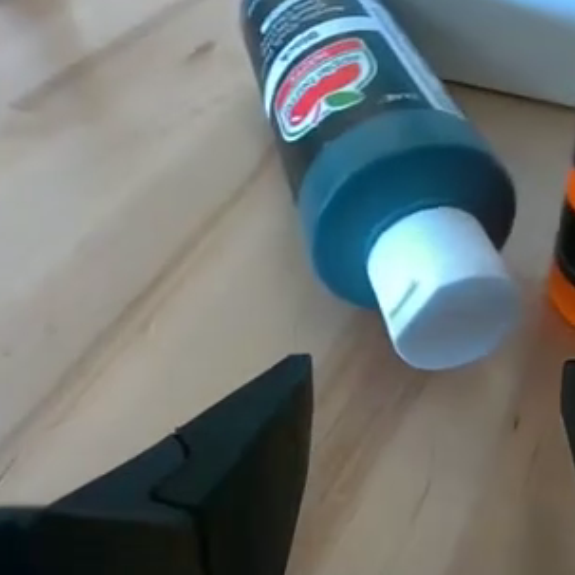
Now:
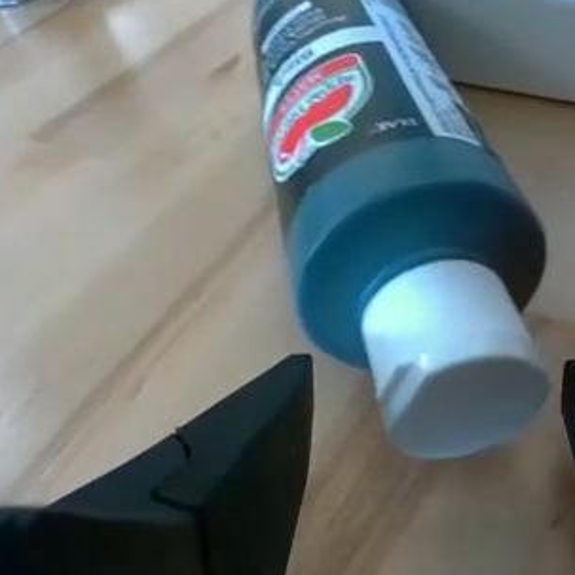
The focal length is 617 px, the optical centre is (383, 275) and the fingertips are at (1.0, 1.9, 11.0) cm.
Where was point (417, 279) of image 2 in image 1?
[417, 221]
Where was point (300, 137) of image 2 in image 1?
[314, 103]
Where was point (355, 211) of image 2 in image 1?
[368, 164]
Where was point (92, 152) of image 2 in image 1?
[74, 124]
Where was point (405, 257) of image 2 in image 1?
[406, 204]
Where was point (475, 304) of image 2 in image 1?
[463, 239]
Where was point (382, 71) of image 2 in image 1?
[382, 54]
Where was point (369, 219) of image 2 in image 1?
[378, 172]
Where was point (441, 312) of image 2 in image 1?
[437, 244]
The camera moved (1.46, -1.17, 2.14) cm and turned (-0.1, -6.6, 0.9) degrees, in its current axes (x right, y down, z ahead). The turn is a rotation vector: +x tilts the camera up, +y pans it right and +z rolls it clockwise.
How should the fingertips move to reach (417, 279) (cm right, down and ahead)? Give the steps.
In image 1: (417, 221)
Lens distortion: small
With the camera's turn undone = (417, 221) rotated by (0.1, 6.6, -0.9) degrees = (488, 218)
Parallax in x = 488 − 417 = 71 px
Pixels from centre = 488 − 383 = 105 px
Depth = (focal length × move right − pixels from centre × move ahead) ÷ parallax = (617 × 1.46 − 105 × 2.14) ÷ 71 = (900.82 − 224.7) ÷ 71 = 676.12 ÷ 71 = 9.5 cm
Right of the camera = (x − centre x) × depth ÷ focal length = (417 − 383) × 9.5 ÷ 617 = 0.5 cm
Down from the camera = (y − centre y) × depth ÷ focal length = (279 − 275) × 9.5 ÷ 617 = 0.1 cm
Offset = (right, down, depth) − fingertips = (0.5, 0.1, 9.5) − (1.0, 1.9, 11.0) = (-0.5, -1.8, -1.5) cm
Between the fingers? no
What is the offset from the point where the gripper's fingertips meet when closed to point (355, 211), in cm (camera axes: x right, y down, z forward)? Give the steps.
In image 1: (368, 164)
Lens distortion: small
With the camera's turn undone = (368, 164) rotated by (0.1, 6.6, -0.9) degrees = (437, 162)
Parallax in x = 437 − 355 = 82 px
Pixels from centre = 437 − 383 = 54 px
Depth = (focal length × move right − pixels from centre × move ahead) ÷ parallax = (617 × 1.46 − 54 × 2.14) ÷ 82 = (900.82 − 115.56) ÷ 82 = 785.26 ÷ 82 = 9.6 cm
Right of the camera = (x − centre x) × depth ÷ focal length = (355 − 383) × 9.6 ÷ 617 = -0.4 cm
Down from the camera = (y − centre y) × depth ÷ focal length = (211 − 275) × 9.6 ÷ 617 = -1.0 cm
Offset = (right, down, depth) − fingertips = (-0.4, -1.0, 9.6) − (1.0, 1.9, 11.0) = (-1.4, -2.9, -1.4) cm
Between the fingers? no
